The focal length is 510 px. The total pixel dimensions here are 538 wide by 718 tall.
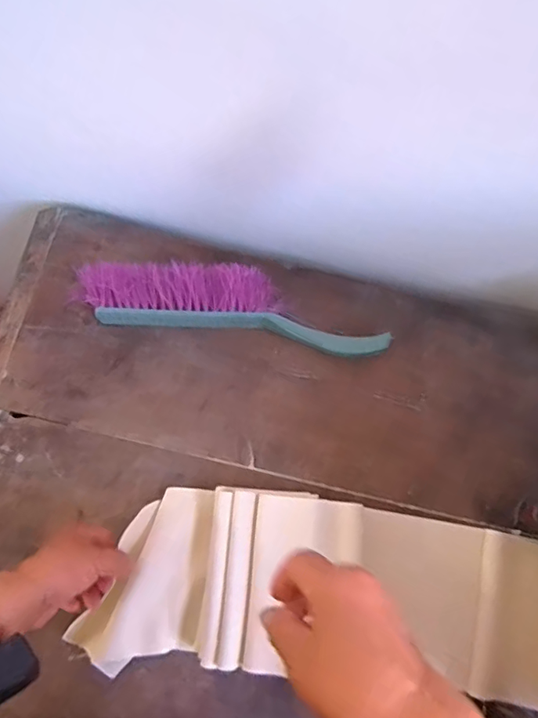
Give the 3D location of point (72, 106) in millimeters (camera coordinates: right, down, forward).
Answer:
(-552, -705, 1464)

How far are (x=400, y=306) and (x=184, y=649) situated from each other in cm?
45.1

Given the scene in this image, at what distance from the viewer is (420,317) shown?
0.629m

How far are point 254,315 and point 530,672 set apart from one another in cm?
45.6

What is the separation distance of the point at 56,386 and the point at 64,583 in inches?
9.16

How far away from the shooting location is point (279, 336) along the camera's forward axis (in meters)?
0.589

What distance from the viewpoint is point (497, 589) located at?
52.5 centimetres

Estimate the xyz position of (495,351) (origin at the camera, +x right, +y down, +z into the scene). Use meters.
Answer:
(0.274, -0.008, 0.622)

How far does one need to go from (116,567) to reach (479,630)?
1.222 ft

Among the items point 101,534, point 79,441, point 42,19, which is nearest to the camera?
point 101,534

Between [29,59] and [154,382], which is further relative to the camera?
[29,59]

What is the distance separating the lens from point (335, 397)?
0.585m

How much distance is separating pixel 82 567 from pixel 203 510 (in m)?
0.135

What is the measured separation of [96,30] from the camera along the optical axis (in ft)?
4.388

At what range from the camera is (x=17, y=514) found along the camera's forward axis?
0.543 m

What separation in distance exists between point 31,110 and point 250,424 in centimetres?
124.3

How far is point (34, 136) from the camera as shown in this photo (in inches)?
56.21

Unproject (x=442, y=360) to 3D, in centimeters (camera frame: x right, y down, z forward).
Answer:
(20.6, 0.2, 61.1)

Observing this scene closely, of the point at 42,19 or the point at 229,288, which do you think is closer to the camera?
the point at 229,288

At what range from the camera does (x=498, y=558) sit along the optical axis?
534 mm

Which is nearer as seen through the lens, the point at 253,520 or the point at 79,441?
the point at 253,520

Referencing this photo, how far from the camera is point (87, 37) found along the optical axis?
1346 millimetres

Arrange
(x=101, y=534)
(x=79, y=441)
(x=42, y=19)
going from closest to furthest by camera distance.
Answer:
(x=101, y=534)
(x=79, y=441)
(x=42, y=19)
